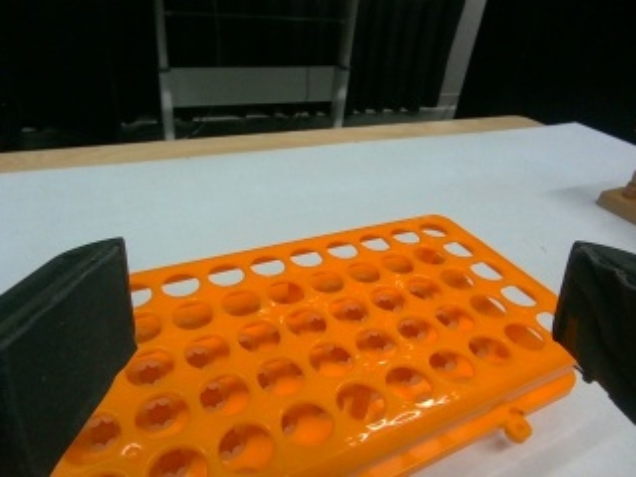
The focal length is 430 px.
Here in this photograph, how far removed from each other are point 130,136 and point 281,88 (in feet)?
2.389

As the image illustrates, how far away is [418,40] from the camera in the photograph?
8.021 feet

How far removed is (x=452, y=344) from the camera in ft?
0.634

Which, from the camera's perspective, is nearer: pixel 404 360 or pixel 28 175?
pixel 404 360

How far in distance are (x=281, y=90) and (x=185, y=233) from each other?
1.654 m

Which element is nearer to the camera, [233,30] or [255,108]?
[233,30]

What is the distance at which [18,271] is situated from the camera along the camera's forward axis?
268 mm

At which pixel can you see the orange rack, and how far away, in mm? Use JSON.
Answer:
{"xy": [318, 338], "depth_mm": 188}

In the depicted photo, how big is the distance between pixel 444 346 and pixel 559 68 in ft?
4.396

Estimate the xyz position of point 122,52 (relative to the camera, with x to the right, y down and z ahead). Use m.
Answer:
(-0.861, -0.816, 1.855)

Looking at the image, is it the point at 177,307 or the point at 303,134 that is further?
the point at 303,134

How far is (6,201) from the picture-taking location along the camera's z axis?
332 millimetres

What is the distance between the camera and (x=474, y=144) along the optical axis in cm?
55.9

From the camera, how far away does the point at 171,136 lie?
5.568 ft

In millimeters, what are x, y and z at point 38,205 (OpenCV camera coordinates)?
(-221, -26, 332)

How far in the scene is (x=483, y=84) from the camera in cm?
153.2

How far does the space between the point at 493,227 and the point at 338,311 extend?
22.9cm

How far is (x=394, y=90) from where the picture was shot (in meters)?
2.559
